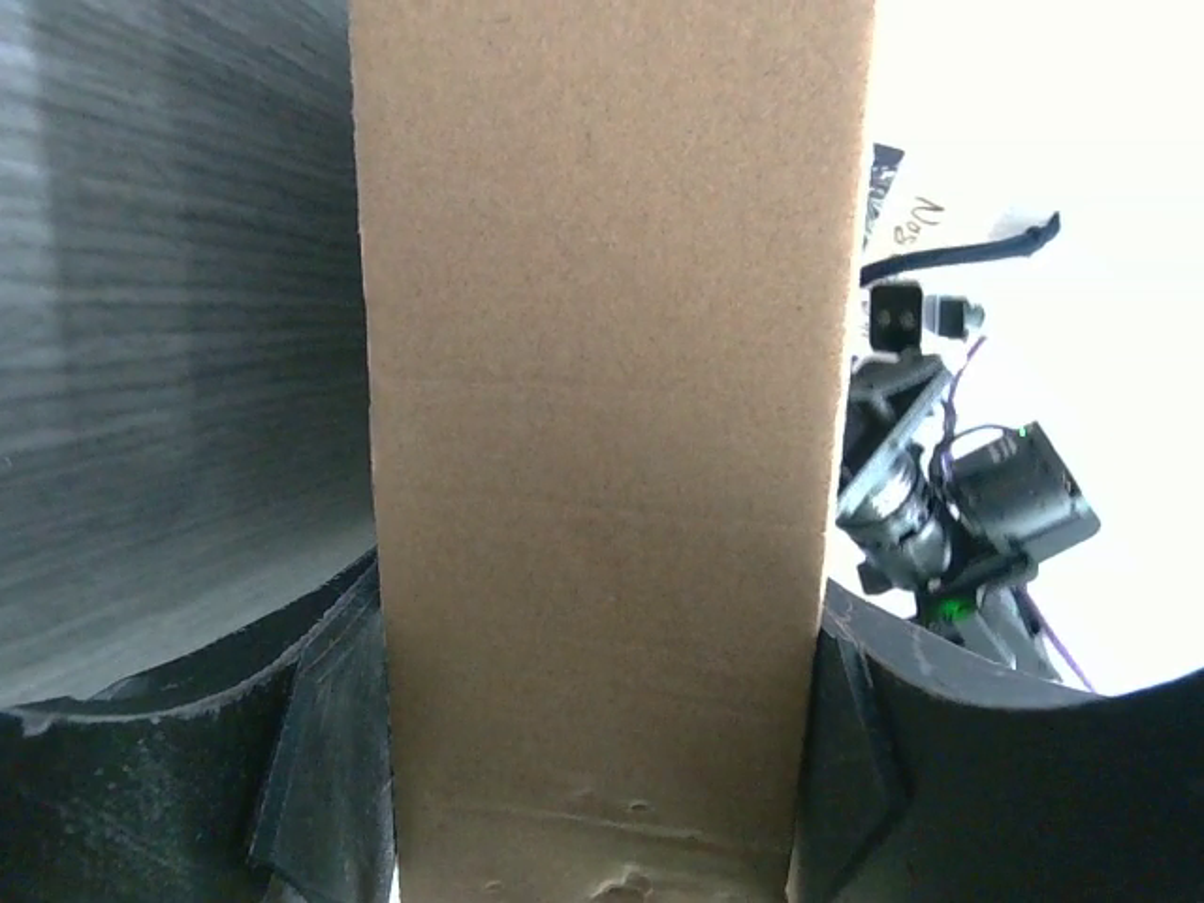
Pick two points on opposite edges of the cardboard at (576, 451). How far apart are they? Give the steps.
Real span ≈ 5.6 cm
Endpoints: (375, 451), (832, 451)
Span in the image = 832 - 375 = 457 px
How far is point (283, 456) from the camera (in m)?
0.161
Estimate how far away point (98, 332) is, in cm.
11.3
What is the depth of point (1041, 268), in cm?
71.4
